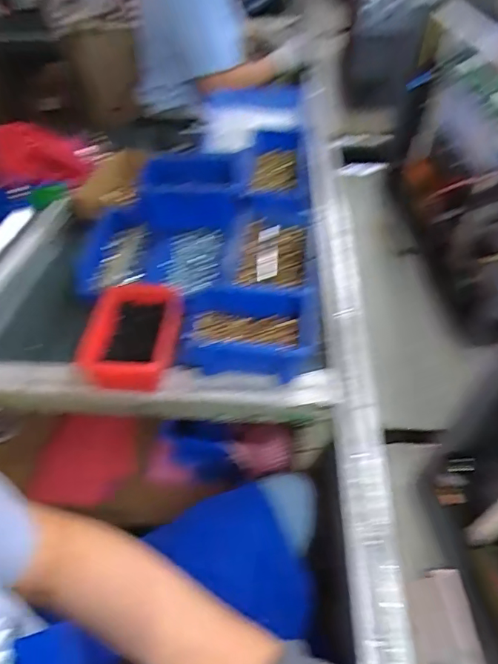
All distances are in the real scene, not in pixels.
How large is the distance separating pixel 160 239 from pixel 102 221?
0.408 feet

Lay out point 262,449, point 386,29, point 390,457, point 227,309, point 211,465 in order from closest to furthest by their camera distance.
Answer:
point 390,457
point 227,309
point 262,449
point 211,465
point 386,29

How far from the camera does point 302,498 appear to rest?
0.622m

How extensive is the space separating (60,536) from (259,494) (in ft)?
1.005

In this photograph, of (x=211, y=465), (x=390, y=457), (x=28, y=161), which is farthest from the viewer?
(x=28, y=161)

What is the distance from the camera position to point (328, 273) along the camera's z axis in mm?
752

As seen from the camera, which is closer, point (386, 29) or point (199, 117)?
point (199, 117)

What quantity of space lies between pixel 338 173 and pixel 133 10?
113.3 cm

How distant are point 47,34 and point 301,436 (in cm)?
186.6

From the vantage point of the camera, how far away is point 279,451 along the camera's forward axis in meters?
0.685

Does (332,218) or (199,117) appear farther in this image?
(199,117)

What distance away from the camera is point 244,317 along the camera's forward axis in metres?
0.609

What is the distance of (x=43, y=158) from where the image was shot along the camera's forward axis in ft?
2.901

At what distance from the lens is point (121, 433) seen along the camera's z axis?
92.5 cm

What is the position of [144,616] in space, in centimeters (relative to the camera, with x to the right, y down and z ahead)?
(-8.0, 21.7, 35.0)

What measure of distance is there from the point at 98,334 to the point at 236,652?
0.418m

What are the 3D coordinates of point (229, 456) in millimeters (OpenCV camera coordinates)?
(-31, 196, 726)

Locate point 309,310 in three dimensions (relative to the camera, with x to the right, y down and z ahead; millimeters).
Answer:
(77, -28, 587)

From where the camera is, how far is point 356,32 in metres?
1.045

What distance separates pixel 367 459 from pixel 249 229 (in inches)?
14.70

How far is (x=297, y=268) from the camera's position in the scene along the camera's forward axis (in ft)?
2.219

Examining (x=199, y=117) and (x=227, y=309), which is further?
(x=199, y=117)

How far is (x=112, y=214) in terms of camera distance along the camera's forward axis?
742 mm
